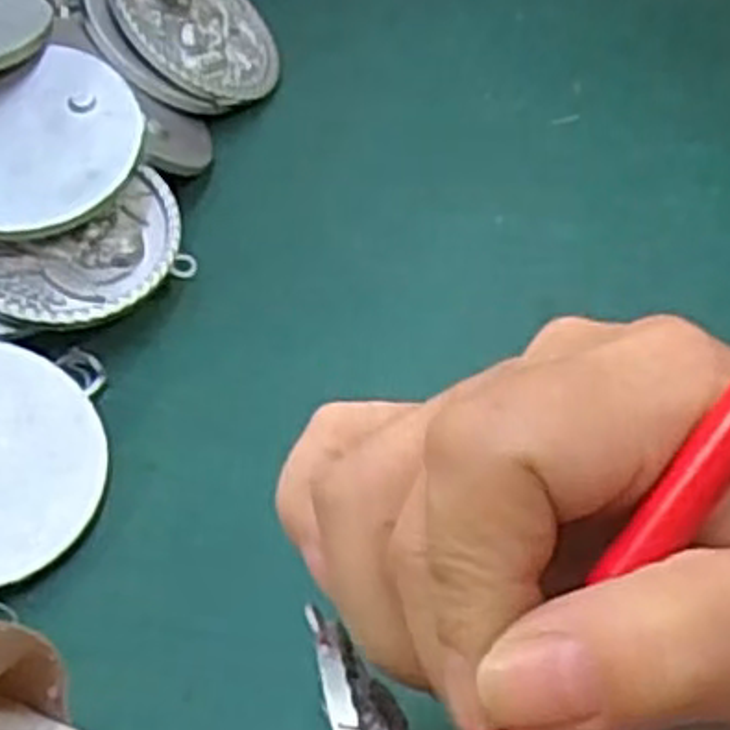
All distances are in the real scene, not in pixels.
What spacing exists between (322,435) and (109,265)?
6.11 inches

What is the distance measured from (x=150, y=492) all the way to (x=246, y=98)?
17.5cm

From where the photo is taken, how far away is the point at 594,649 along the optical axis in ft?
0.549

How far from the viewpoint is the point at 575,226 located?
385 millimetres

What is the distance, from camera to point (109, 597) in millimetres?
304

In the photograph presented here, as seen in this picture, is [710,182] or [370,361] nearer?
[370,361]

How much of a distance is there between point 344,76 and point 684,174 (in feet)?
0.464

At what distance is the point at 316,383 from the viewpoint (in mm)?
353

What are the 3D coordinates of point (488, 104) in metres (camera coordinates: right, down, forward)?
(0.047, -0.098, 0.437)

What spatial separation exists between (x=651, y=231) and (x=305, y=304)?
11.4 cm

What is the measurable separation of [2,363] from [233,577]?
9.5 centimetres

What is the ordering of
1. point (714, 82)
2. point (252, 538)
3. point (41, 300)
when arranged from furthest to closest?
1. point (714, 82)
2. point (41, 300)
3. point (252, 538)

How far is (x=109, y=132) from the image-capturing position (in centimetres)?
35.5

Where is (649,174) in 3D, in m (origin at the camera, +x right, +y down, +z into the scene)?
(0.096, -0.065, 0.401)

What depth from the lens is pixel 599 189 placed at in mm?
397

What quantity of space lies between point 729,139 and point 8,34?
246mm

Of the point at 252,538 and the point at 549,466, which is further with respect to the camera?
the point at 252,538

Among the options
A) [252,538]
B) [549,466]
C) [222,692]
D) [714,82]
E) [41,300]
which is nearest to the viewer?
[549,466]

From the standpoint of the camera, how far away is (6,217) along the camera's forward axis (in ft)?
1.108

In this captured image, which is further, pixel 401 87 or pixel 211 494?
pixel 401 87

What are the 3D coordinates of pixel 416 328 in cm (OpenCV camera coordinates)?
(1.6, -1.2, 36.2)

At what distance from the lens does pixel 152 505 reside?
1.061ft

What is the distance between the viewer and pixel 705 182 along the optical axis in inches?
15.51
